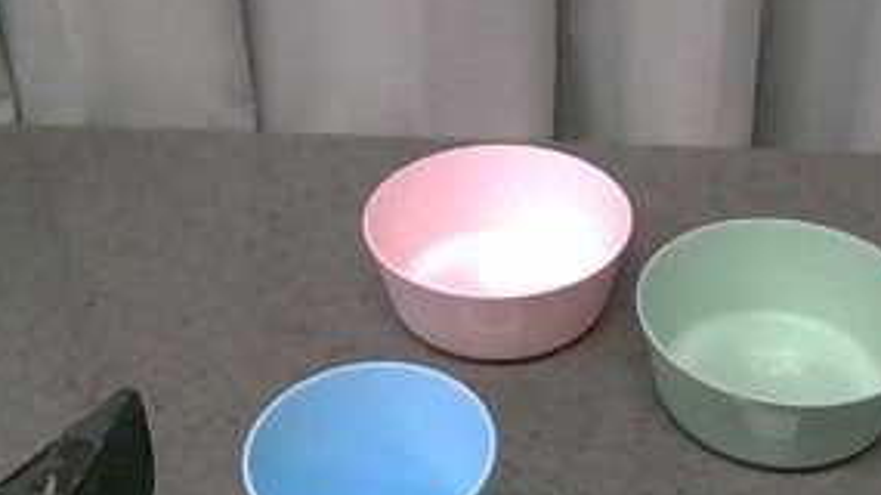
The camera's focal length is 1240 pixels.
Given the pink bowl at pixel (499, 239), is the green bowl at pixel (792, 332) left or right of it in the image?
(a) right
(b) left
a
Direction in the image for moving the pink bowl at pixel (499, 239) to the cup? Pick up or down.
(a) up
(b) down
b
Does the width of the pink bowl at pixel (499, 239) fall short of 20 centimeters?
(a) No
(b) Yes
b
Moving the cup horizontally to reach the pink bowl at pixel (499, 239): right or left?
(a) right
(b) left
a
